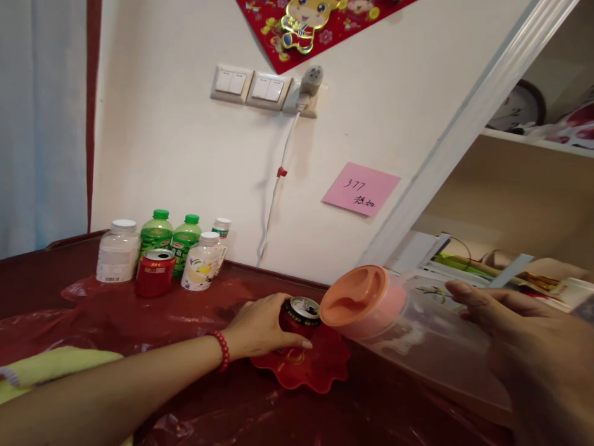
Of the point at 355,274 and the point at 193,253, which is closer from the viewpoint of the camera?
the point at 355,274

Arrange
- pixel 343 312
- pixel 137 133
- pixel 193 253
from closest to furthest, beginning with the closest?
pixel 343 312 < pixel 193 253 < pixel 137 133

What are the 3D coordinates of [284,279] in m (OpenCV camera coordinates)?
(-0.041, 0.222, 0.584)

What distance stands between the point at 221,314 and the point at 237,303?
1.93 inches

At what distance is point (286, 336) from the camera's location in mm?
285

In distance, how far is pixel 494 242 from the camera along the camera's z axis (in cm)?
139.7

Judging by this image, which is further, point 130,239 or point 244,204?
point 244,204

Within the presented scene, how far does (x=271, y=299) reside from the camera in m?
0.33

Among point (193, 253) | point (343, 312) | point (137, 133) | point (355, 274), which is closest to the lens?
point (343, 312)

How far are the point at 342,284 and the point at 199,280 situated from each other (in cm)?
28.9

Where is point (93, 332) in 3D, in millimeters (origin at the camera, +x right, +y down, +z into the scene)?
(-306, 219, 238)

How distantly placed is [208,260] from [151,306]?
151 mm

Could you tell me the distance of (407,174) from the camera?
0.54 metres

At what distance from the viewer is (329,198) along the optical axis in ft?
1.77

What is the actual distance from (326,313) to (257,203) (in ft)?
1.20

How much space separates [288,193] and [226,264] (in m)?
0.33

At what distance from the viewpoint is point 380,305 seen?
226mm

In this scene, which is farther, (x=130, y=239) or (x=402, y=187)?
(x=402, y=187)

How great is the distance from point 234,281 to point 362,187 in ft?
1.51

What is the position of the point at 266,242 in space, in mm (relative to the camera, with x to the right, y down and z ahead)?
(-92, 75, 562)

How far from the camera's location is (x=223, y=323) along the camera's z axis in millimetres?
345

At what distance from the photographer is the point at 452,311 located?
0.904 ft

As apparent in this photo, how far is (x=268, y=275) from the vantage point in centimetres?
57.7
